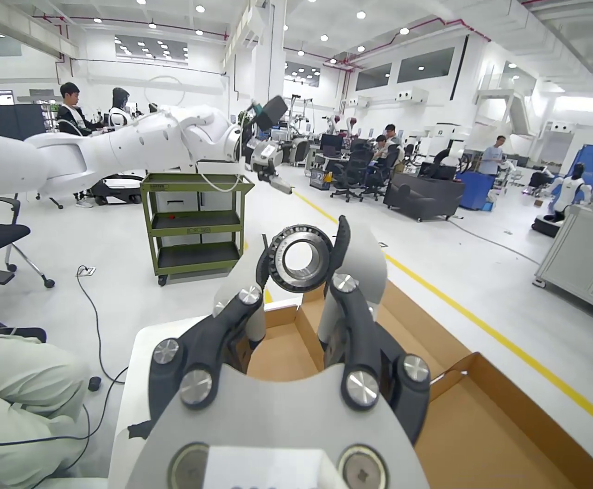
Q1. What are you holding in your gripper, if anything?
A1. I'm holding a round metal bearing between my two fingers.

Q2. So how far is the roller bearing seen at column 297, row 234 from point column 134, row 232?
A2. Around 2.69 m.

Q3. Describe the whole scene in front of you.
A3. I'm in a large, bright white workshop with a pale floor marked by a yellow line. A white robot arm reaches in from the left near a green shelved cart, and an open brown box is below my gripper. In the background, several people are working among desks, chairs and other equipment.

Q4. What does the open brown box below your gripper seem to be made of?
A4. It seems to be made of cardboard.

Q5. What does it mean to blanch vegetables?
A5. Boil them briefly, then cool them in ice water.

